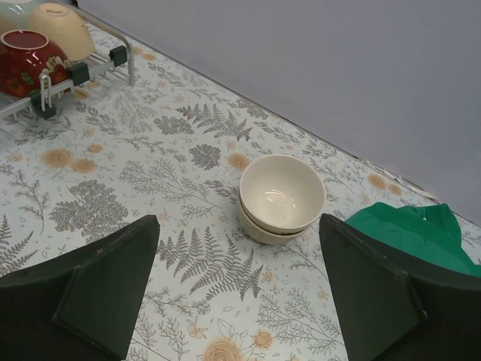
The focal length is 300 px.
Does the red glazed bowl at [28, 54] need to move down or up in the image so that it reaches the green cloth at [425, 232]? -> down
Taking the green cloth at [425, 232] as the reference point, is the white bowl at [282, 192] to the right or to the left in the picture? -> left
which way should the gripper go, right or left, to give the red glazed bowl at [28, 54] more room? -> right
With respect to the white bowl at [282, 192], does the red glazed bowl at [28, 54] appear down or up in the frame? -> up
